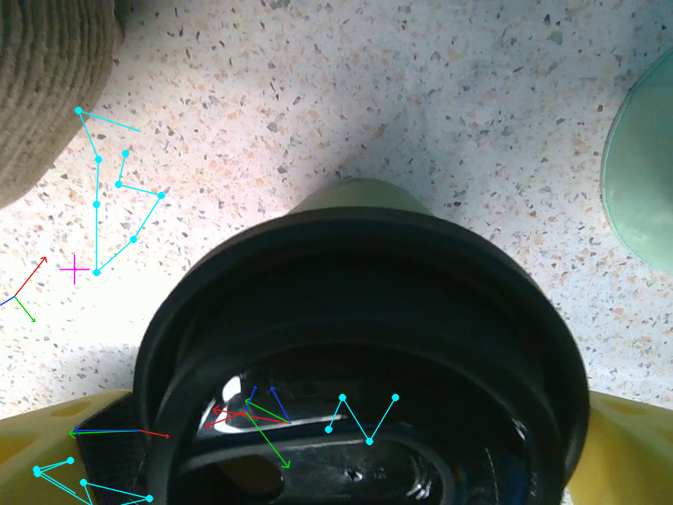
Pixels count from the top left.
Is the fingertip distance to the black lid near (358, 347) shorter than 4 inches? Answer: Yes.
